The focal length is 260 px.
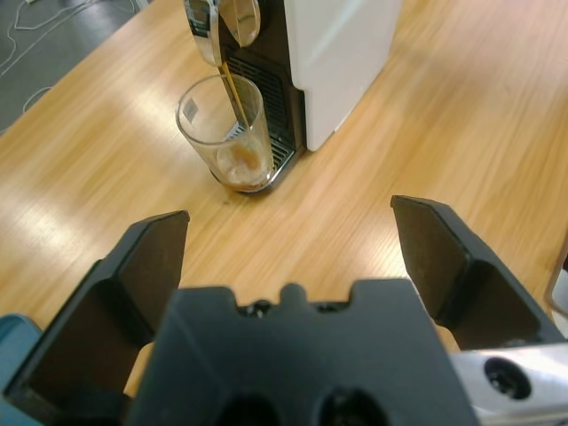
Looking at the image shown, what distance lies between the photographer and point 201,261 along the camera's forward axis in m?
0.29

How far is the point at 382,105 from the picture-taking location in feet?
1.10

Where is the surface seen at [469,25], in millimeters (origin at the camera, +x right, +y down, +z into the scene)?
(261, -297, 372)

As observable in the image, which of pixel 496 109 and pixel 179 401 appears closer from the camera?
pixel 179 401

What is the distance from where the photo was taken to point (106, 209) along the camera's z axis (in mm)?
318

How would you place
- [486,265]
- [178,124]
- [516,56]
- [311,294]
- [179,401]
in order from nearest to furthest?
1. [179,401]
2. [486,265]
3. [178,124]
4. [311,294]
5. [516,56]

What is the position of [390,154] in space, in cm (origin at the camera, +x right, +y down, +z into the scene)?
(11.8, -8.9, 31.2)

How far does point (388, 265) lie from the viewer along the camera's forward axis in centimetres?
26.9

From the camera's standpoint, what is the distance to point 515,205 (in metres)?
0.28

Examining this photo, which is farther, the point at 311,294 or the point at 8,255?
the point at 8,255

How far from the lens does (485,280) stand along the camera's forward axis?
0.235ft

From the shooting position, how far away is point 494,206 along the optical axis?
0.919 ft

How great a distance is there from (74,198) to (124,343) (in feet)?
1.12

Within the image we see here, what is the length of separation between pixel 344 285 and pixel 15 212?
0.42 meters

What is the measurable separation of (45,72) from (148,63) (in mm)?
1947

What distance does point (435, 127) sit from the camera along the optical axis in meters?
0.32

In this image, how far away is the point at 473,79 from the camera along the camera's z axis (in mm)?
339

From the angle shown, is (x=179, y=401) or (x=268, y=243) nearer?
(x=179, y=401)

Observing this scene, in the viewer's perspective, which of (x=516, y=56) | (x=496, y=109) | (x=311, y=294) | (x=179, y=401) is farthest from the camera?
(x=516, y=56)

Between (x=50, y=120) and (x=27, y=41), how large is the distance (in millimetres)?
2361

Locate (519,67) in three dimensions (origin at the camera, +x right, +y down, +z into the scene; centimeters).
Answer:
(30.6, -21.7, 34.0)

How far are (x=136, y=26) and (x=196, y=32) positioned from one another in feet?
1.28

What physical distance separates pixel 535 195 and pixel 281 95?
0.946 ft
